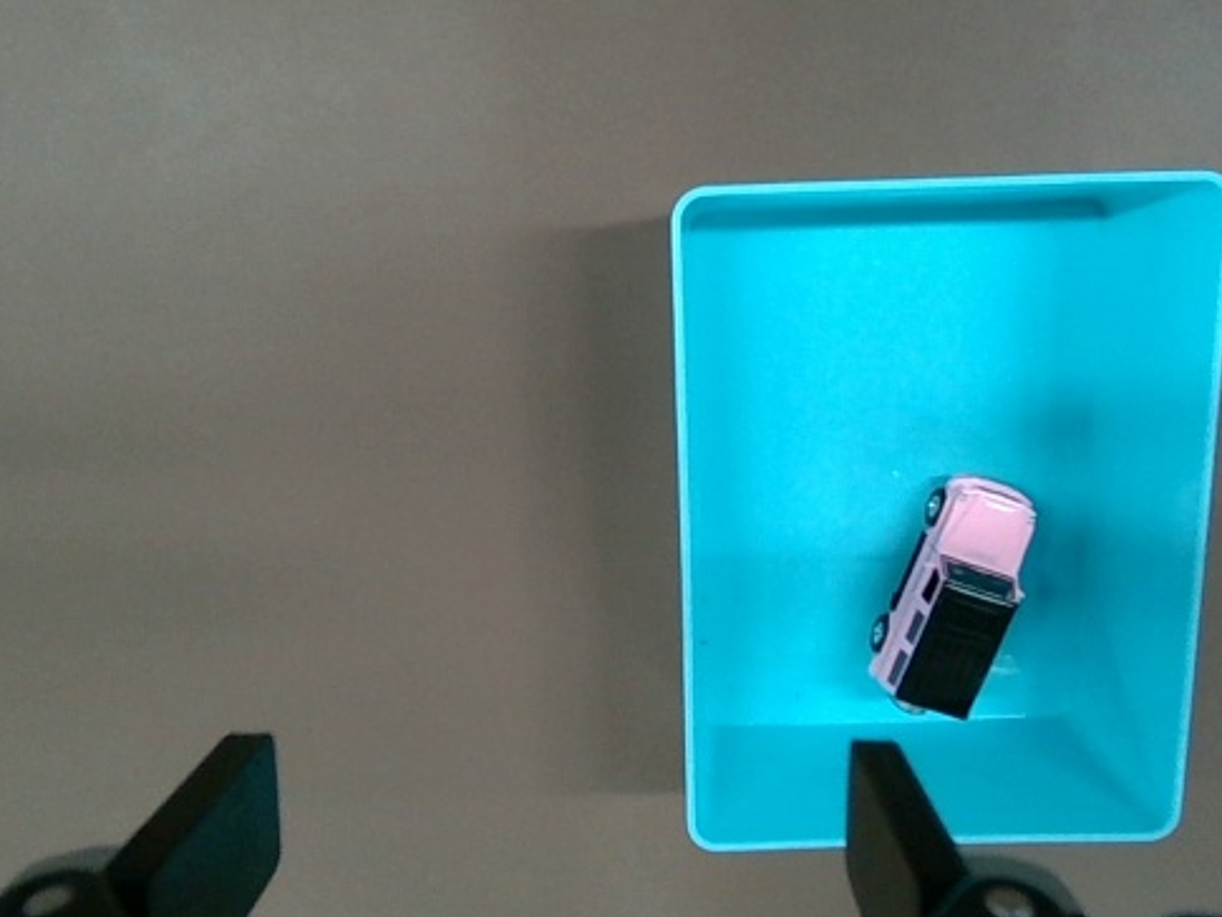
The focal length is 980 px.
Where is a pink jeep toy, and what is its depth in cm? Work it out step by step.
Location: (941, 631)
Edge pixels: (905, 707), (1003, 483)
Size in pixels = sqrt((1003 - 905)^2 + (707 - 483)^2) = 244 px
Actual size ≈ 13.1 cm
Depth = focal length * actual size / size in pixels = 980 * 13.1 / 244 = 52.6 cm
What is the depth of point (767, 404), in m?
0.537
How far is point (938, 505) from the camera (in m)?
0.533
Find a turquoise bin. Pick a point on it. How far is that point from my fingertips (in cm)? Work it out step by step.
Where the fingertips would meet: at (570, 762), depth ≈ 16.4 cm
Turquoise bin: at (885, 338), depth ≈ 52.9 cm
Forward = object depth - fingertip depth = 52.9 - 16.4 = 36.5 cm
Right of the fingertips ≈ 14.7 cm
Down from the fingertips ≈ -9.7 cm
Straight-line distance = sqrt(forward^2 + right^2 + down^2) = sqrt(36.5^2 + 14.7^2 + (-9.7)^2) = 40.5 cm
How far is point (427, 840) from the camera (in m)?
0.594
